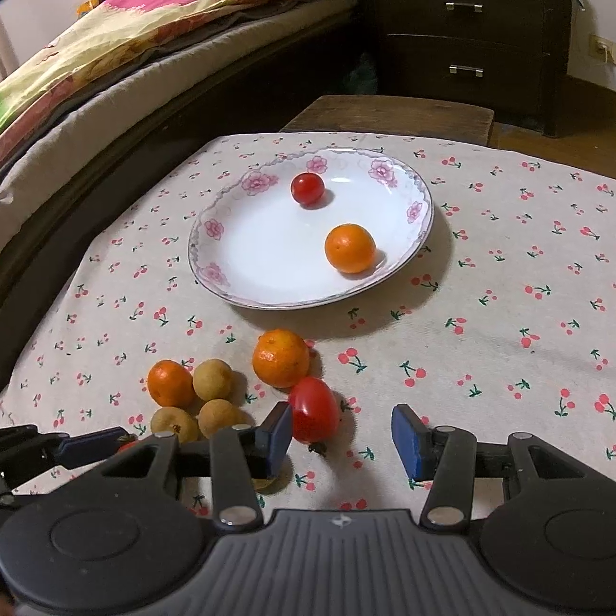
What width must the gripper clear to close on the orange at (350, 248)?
3.3 centimetres.
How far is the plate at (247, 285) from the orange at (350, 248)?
8.0 centimetres.
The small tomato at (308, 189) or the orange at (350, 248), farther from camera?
The small tomato.
